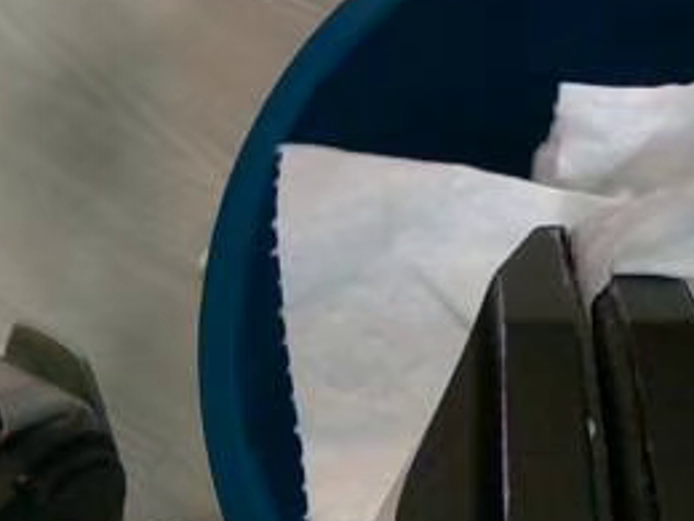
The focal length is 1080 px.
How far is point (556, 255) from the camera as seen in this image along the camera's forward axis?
9.8 centimetres

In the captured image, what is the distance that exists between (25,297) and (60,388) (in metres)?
0.348

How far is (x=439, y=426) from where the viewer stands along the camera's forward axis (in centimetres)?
7.9

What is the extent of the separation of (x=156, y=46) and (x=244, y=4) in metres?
0.062

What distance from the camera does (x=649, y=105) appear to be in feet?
0.411

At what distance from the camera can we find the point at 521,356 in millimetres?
82

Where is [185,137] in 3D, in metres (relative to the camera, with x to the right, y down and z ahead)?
(-0.098, -0.076, 0.683)

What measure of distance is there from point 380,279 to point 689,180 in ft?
0.127

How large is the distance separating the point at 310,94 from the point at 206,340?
0.257 ft

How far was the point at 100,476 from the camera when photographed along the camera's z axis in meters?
0.340

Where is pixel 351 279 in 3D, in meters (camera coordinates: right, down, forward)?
(0.001, 0.002, 0.131)

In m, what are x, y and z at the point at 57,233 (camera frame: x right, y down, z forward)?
(-0.175, -0.018, 0.693)

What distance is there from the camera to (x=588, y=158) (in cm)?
12.4

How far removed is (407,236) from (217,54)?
0.587 meters

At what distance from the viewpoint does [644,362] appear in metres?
0.081

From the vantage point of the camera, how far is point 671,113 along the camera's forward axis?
12.2cm

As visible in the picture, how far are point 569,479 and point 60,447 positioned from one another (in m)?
0.280

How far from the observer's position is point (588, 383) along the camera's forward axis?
0.260ft
